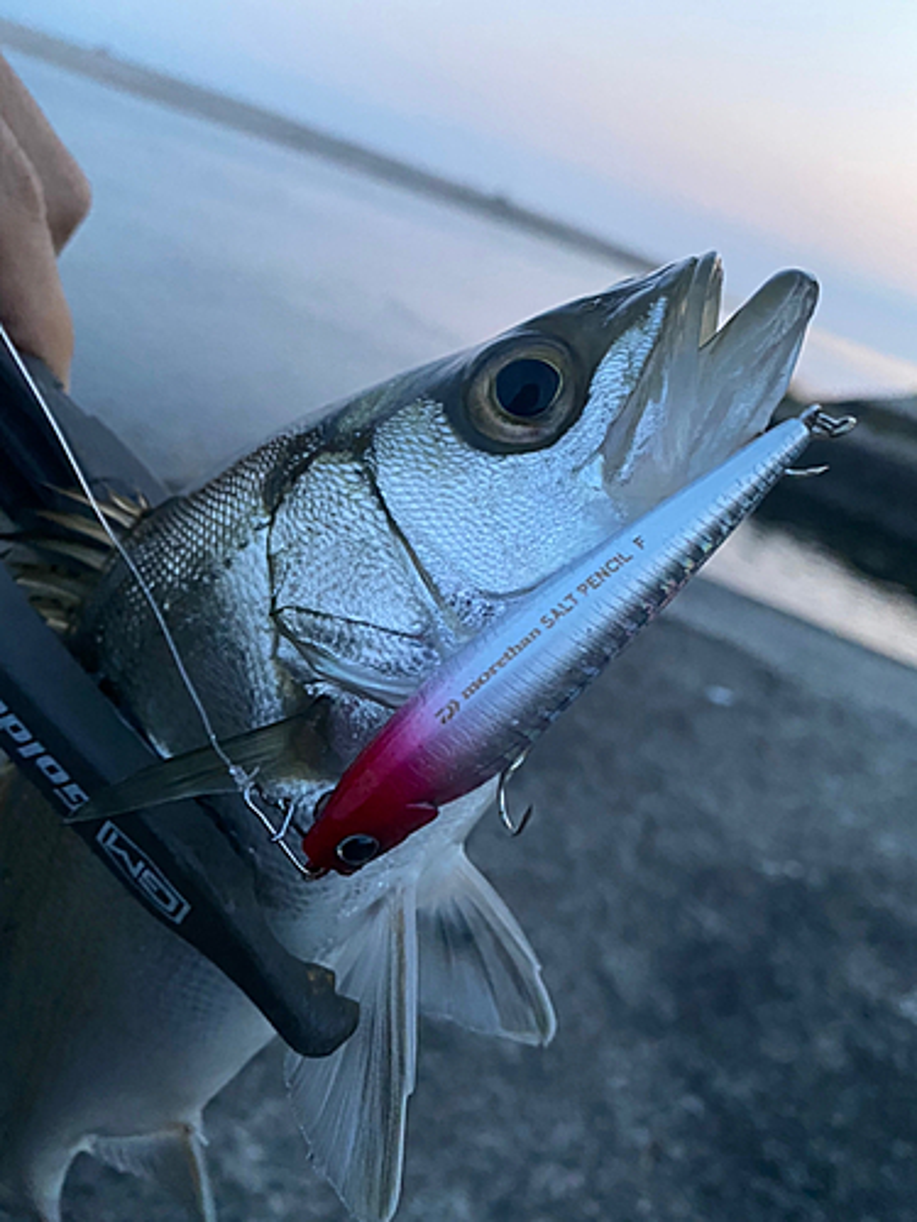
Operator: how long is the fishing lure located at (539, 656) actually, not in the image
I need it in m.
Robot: 0.110
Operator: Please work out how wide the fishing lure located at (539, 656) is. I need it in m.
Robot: 0.017
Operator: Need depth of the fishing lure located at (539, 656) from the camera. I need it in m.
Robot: 0.177
